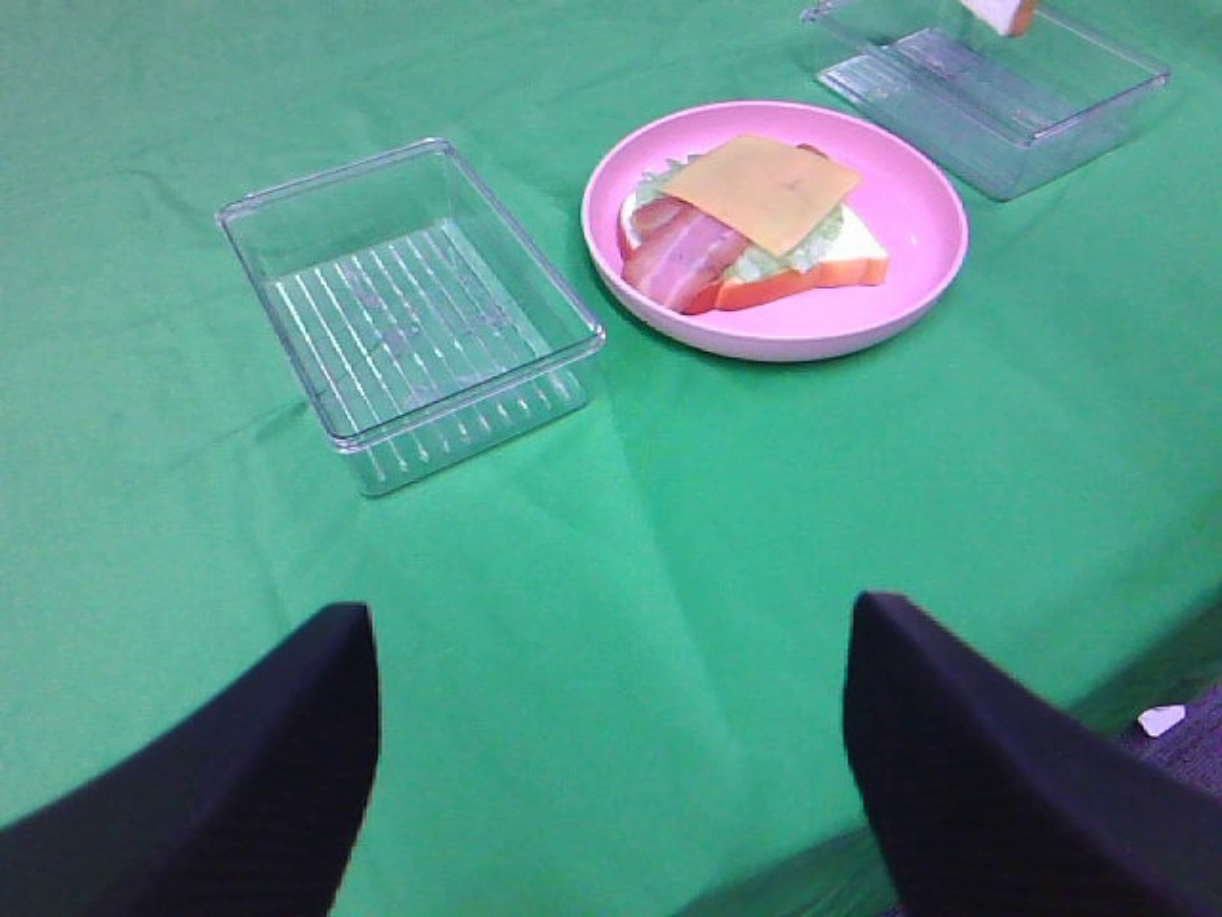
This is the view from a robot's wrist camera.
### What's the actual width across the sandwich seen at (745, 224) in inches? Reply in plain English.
The physical width of the sandwich seen at (745, 224) comes out to 5.1 inches.

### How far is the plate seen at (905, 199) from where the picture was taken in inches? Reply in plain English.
The camera is separated from the plate seen at (905, 199) by 21.7 inches.

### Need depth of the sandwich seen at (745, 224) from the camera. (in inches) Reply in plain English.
The sandwich seen at (745, 224) is at a depth of 20.0 inches.

